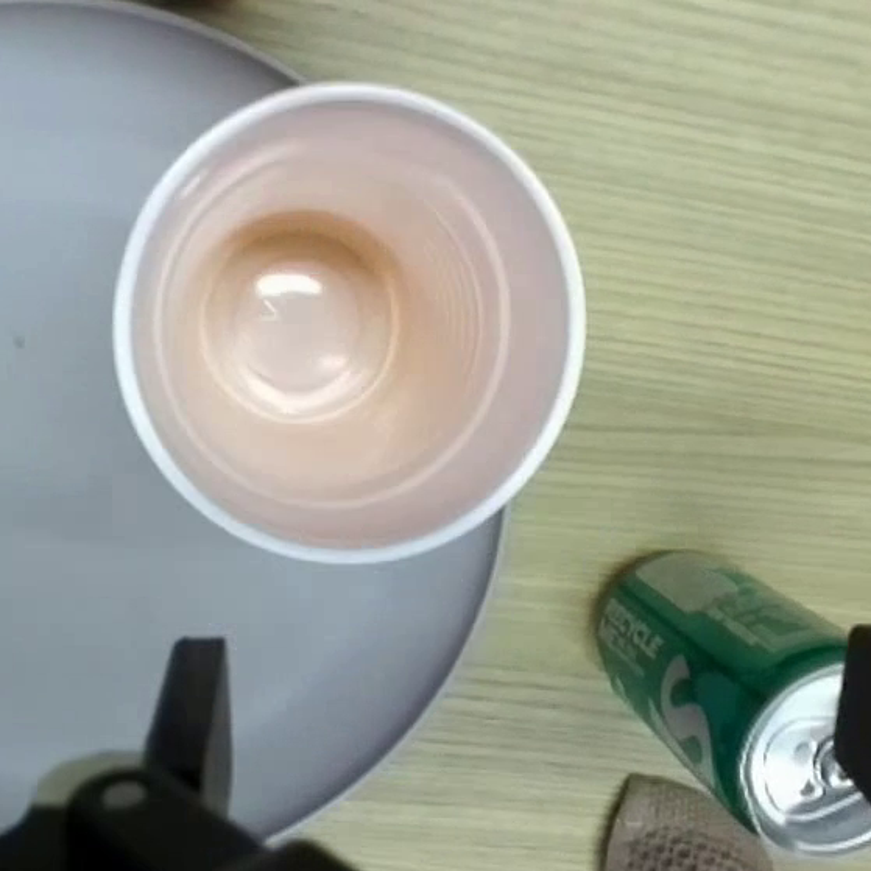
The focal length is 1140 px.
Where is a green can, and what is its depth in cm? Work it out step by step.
Location: (701, 670)
Opposite edges: (684, 766), (833, 623)
Apparent size = √((833 - 684)² + (766 - 623)²) = 207 px
Physical size ≈ 5.4 cm
Distance = focal length × physical size / apparent size = 1140 × 5.4 / 207 = 29.7 cm
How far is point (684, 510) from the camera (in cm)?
37.1
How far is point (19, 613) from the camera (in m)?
0.353
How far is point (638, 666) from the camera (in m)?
0.337
